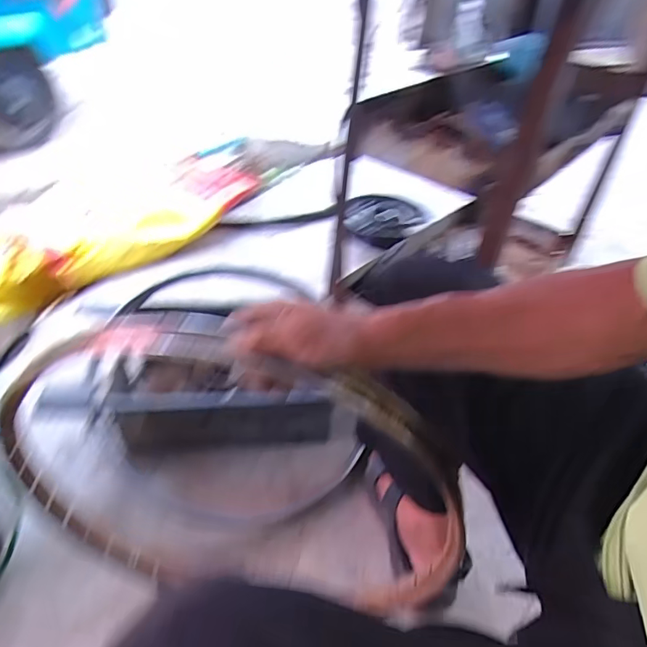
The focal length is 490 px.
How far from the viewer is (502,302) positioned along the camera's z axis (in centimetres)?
41.8

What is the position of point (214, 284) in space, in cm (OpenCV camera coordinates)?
(-22.4, -8.1, 101.4)

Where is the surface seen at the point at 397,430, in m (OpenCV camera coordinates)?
(0.064, 0.093, 0.428)

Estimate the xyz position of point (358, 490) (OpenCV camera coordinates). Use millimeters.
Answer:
(61, 290, 853)

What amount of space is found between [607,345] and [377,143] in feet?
1.755

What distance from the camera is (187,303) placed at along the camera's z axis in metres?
1.007

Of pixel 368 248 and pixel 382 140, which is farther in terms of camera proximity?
pixel 368 248

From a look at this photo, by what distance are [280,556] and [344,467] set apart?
0.195 m

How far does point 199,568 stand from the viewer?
73.5 centimetres

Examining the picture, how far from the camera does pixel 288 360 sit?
1.292 ft

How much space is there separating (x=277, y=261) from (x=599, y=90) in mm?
960

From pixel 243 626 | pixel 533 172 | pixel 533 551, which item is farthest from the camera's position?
pixel 533 172

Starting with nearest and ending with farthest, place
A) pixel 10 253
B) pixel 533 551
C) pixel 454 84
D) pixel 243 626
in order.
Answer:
pixel 243 626 < pixel 533 551 < pixel 454 84 < pixel 10 253

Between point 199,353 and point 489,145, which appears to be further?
point 489,145

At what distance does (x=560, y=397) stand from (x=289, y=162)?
1959 mm

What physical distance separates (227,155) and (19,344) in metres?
1.571

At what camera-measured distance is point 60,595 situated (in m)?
0.717

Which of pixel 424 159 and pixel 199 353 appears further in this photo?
pixel 424 159

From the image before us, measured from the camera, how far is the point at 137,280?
135.7 centimetres

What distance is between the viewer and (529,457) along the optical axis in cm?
52.0

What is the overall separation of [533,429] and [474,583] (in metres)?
0.406

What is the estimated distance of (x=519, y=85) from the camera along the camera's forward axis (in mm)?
1270

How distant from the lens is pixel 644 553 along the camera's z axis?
28.7 cm
